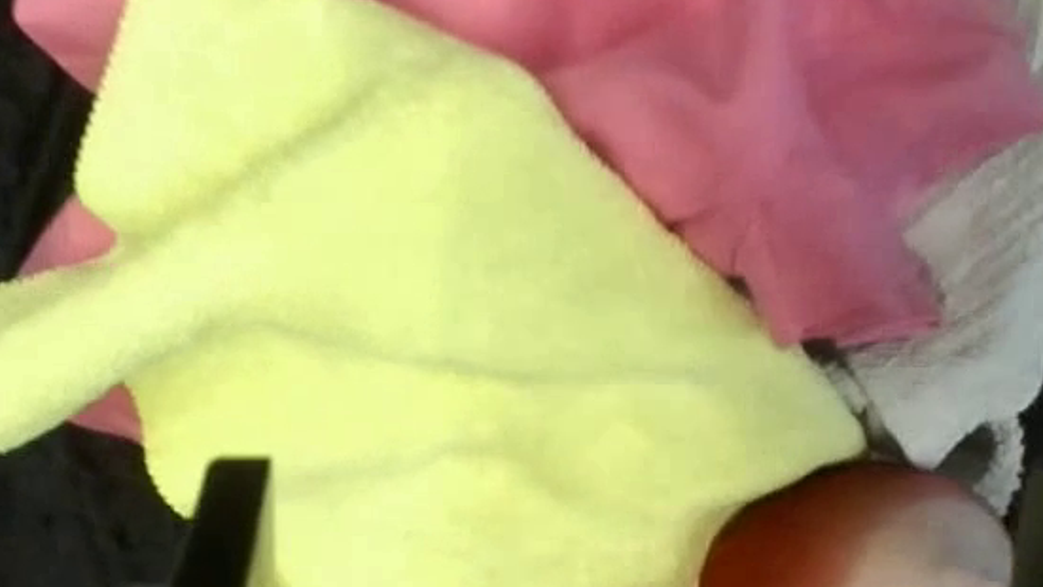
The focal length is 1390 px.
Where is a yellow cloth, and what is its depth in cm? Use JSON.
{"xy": [394, 305], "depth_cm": 28.1}
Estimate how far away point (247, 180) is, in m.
0.283
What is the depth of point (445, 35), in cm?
27.9
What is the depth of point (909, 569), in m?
0.303
